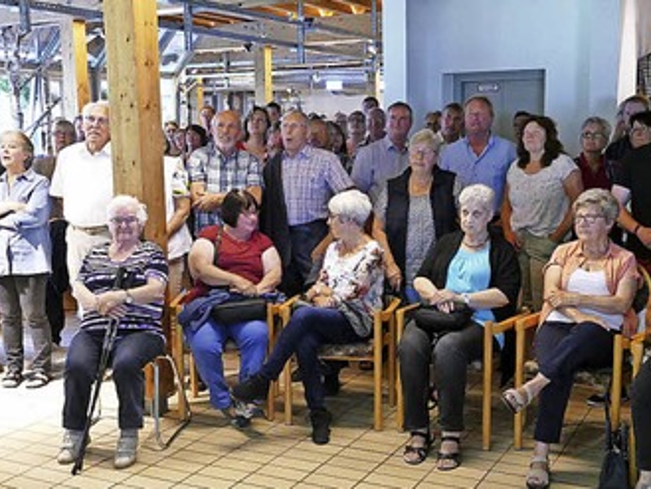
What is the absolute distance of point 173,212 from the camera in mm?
4737

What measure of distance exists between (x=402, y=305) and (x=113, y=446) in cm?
142

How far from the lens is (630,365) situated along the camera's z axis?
3.61m

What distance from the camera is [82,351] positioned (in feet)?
12.6

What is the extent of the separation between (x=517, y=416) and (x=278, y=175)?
168 cm

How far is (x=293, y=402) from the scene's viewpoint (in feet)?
15.0

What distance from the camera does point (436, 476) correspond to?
3.62 metres

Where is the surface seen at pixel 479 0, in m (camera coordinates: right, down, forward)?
(1.11, -1.74, 6.68)

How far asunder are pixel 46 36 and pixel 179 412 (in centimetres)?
692

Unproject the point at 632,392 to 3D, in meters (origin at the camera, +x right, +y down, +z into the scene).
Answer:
(1.09, 0.53, 3.30)

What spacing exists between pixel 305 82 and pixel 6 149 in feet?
44.4

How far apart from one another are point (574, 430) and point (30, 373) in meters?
2.78

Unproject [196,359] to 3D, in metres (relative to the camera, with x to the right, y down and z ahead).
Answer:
(-0.57, 0.50, 4.10)

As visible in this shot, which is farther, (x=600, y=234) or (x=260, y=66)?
(x=260, y=66)

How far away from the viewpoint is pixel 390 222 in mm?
4450

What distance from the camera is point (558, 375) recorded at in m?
3.50

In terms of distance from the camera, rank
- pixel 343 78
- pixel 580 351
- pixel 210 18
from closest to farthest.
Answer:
1. pixel 580 351
2. pixel 210 18
3. pixel 343 78

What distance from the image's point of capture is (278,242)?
183 inches

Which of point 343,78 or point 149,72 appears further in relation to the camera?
point 343,78

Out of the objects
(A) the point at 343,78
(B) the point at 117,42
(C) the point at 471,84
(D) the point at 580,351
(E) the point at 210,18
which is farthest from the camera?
(A) the point at 343,78

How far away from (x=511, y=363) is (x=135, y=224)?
1778 mm

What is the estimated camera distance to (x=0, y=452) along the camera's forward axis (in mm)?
3965

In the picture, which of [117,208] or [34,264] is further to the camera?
[34,264]
